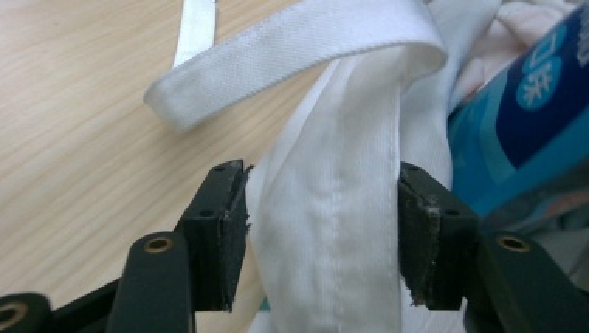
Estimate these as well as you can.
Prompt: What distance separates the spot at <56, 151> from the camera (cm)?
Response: 18 centimeters.

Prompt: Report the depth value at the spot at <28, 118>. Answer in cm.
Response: Its depth is about 19 centimeters.

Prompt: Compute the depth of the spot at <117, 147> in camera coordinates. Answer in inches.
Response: 7 inches.

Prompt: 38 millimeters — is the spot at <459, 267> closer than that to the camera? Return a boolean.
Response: False

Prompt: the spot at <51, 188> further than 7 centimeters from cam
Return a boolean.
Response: True

